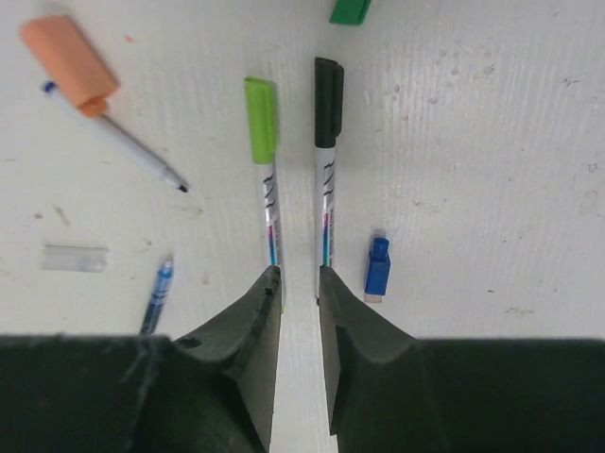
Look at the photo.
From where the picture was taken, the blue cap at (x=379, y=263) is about 0.21 m away.
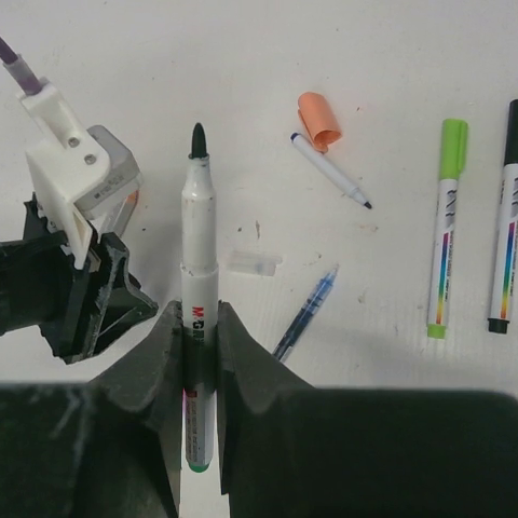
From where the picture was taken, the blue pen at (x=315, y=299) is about 0.30 m away.
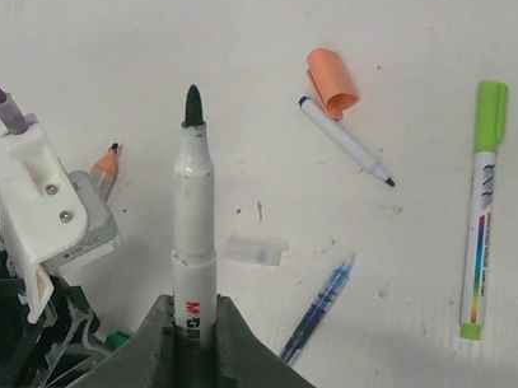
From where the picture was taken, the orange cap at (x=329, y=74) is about 0.31 m away.
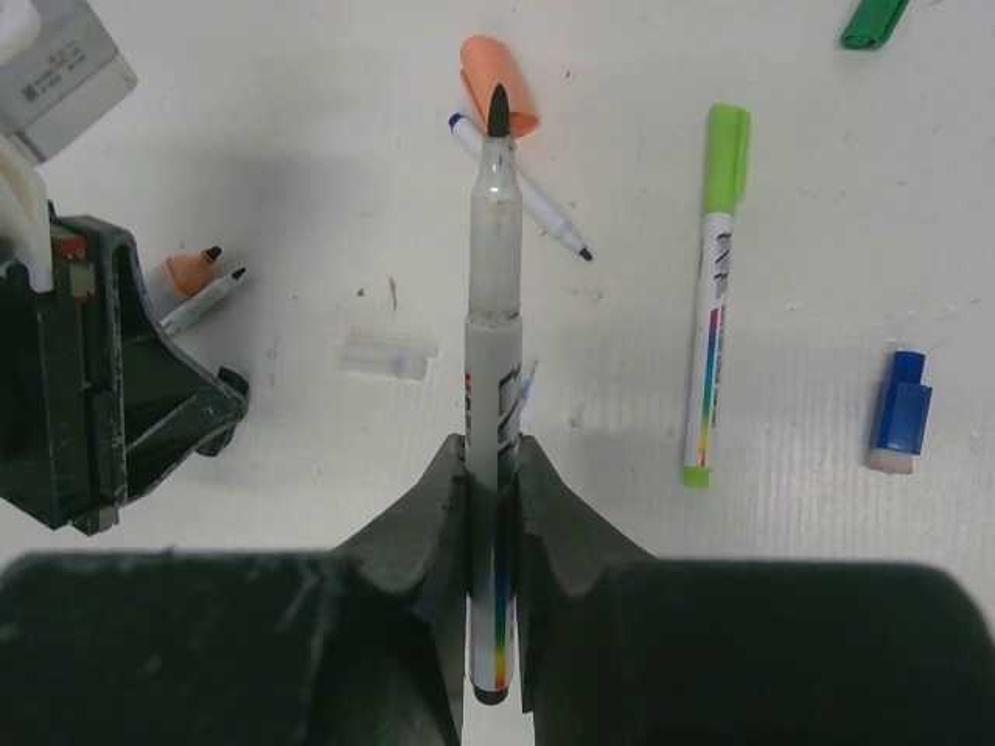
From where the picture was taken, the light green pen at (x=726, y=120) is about 0.22 m away.
